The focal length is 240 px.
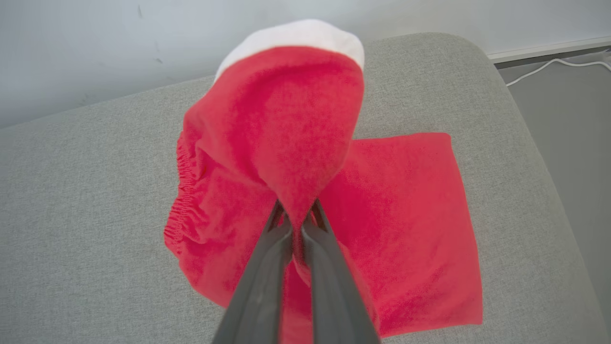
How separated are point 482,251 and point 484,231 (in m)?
0.018

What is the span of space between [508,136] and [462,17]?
0.939 ft

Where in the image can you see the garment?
(281,124)

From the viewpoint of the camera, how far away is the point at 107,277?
0.674ft

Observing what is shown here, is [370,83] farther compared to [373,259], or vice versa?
[370,83]

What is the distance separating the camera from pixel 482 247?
0.692 ft

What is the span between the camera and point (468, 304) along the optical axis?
0.180 metres

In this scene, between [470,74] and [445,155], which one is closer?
[445,155]

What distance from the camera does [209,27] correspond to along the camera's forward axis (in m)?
0.349

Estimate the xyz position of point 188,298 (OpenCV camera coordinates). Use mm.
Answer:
(-100, 111, 200)

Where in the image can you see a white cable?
[563,61]

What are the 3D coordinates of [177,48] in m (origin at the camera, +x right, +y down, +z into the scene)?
(-0.205, -0.197, 0.373)

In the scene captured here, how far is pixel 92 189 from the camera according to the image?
0.235m

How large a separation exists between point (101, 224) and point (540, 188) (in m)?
0.439

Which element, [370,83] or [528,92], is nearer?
[370,83]

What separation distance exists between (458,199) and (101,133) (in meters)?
0.376

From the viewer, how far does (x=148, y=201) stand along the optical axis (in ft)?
0.744

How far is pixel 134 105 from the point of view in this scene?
10.75 inches

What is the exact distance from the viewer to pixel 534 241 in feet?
0.699
